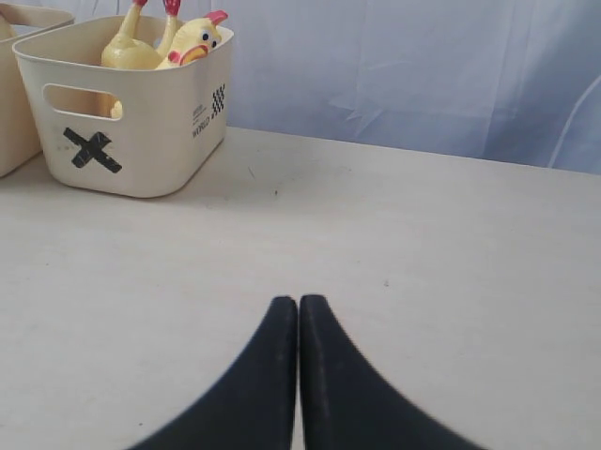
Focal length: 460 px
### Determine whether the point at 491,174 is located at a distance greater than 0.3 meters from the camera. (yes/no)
yes

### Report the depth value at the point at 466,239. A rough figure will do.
about 49 centimeters

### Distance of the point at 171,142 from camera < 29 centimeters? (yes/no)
no

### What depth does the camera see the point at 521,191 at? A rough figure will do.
about 59 centimeters

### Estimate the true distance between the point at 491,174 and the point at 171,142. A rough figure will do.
about 42 centimeters

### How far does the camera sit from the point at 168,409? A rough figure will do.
about 29 centimeters

